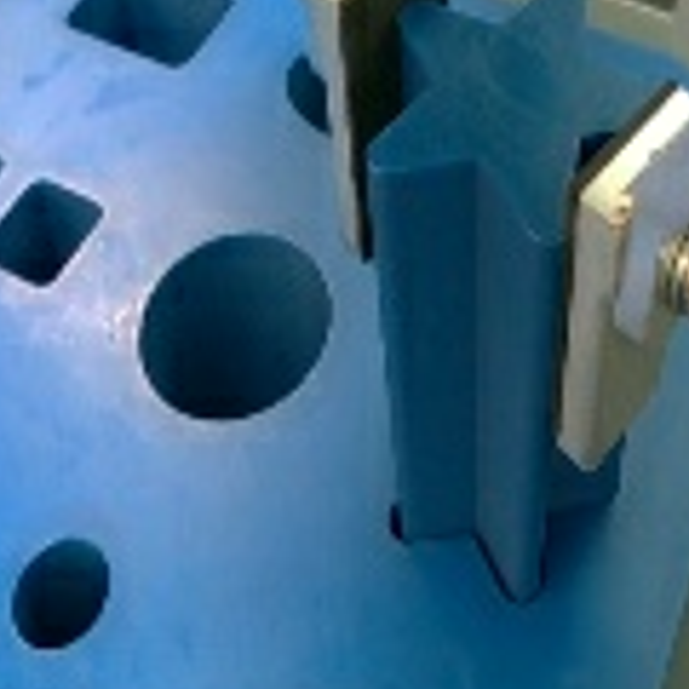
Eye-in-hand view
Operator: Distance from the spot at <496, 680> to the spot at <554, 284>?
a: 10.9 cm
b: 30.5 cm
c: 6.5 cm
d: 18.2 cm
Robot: c
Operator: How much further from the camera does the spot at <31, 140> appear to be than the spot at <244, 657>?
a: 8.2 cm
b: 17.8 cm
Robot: a
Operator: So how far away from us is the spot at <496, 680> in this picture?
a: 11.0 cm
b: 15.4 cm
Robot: b
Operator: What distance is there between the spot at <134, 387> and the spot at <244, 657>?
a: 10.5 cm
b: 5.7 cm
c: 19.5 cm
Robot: b
